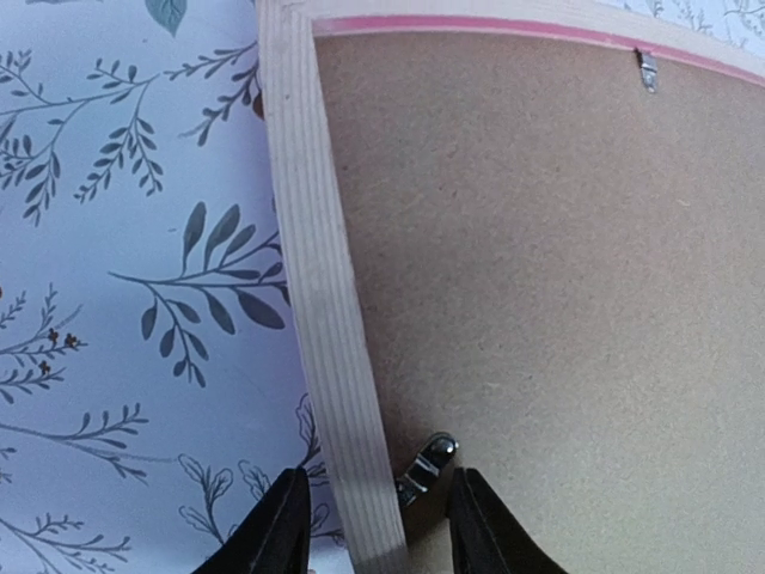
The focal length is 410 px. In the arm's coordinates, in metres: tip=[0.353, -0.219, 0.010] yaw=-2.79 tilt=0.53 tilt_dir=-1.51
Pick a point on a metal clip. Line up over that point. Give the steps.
Metal clip: at (442, 445)
Where the gripper would land: (380, 487)
Gap right in the picture ≈ 0.016 m
Gap up in the picture ≈ 0.010 m
Picture right, in the arm's axes = (cos(yaw), sin(yaw)) = (cos(-2.79), sin(-2.79)) = (-0.939, -0.344)
Picture up, in the arm's axes = (-sin(yaw), cos(yaw)) = (0.344, -0.939)
Move = gap right × picture right + gap up × picture up = 0.016 × (-0.939, -0.344) + 0.010 × (0.344, -0.939) = (-0.012, -0.015) m
Goal = tip + move = (0.353, -0.219) + (-0.012, -0.015) = (0.341, -0.234) m
Distance to move = √((-0.012)² + (-0.015)²) = 0.019 m
Already lined up (within 0.02 m)? 0.019 < 0.02, so yes
